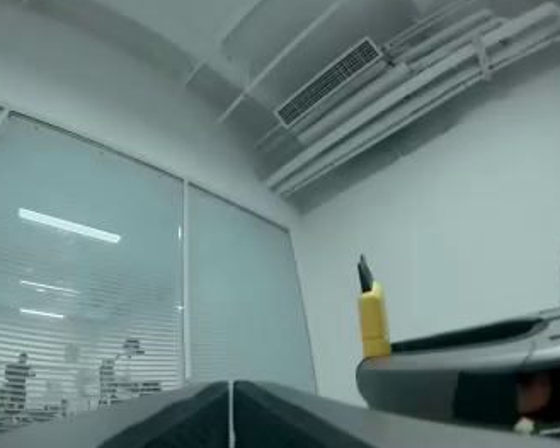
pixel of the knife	x=371, y=319
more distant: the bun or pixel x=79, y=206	Not in the image
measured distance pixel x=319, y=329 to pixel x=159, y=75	2.46 m
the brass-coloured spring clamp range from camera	Not visible
